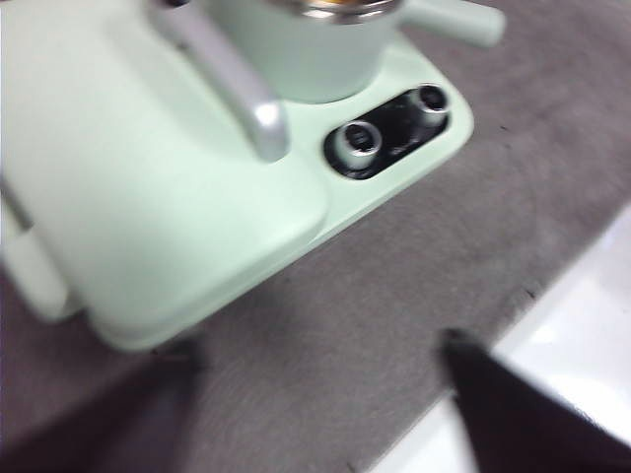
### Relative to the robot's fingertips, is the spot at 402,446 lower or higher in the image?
Lower

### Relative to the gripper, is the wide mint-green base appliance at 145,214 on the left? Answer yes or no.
Yes

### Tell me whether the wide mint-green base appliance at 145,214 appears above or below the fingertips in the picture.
Above

